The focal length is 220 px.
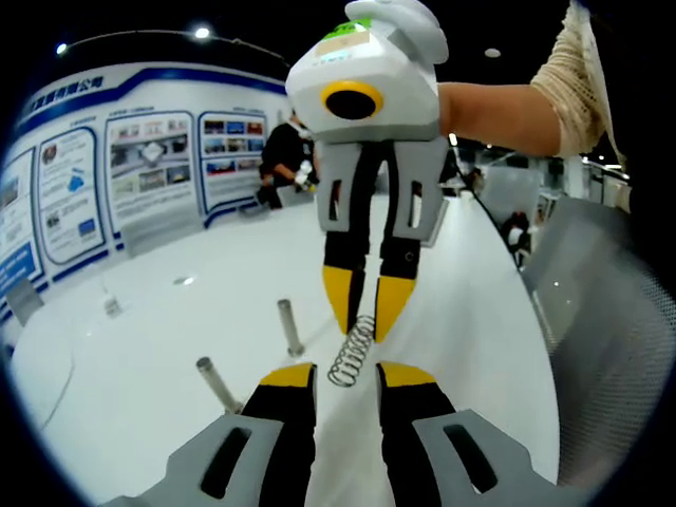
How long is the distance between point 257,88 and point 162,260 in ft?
8.682

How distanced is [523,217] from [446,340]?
1063 mm

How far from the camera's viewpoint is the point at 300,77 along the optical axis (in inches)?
2.81

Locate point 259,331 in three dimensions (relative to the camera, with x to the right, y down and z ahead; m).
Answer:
(-0.094, 0.082, 0.234)

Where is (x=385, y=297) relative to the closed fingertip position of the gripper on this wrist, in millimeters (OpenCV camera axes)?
(21, -37, 10)

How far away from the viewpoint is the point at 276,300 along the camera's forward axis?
0.298 metres

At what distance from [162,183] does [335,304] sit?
2.189 meters

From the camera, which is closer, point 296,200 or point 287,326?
point 287,326

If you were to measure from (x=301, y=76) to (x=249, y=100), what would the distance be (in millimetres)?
2871

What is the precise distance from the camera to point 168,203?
1.545 m

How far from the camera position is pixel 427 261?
0.389 metres

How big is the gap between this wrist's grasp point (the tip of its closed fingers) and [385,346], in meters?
0.097

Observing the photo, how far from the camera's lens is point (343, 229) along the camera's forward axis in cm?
13.5

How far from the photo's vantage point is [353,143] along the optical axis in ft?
0.420

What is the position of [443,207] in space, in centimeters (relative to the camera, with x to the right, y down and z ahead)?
(5.7, -2.9, 11.5)

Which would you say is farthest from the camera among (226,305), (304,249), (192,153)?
(192,153)

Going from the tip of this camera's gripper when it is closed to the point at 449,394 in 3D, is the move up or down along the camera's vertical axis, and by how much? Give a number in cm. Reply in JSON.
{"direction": "down", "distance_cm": 4.7}

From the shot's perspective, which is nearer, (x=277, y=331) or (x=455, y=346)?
(x=455, y=346)

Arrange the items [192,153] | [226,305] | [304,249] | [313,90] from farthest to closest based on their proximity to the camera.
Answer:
[192,153] → [304,249] → [226,305] → [313,90]

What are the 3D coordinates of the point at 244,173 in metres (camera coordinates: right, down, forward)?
(-1.103, -0.966, 2.237)

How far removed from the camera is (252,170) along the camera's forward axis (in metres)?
2.327

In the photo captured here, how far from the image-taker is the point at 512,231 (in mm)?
797

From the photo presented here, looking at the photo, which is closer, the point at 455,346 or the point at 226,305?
the point at 455,346

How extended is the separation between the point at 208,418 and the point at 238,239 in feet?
2.072

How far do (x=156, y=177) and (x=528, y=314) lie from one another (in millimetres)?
2354

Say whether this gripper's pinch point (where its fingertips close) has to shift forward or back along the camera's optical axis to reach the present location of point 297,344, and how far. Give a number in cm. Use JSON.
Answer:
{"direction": "forward", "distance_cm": 8.0}

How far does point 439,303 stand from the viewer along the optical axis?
0.259 metres
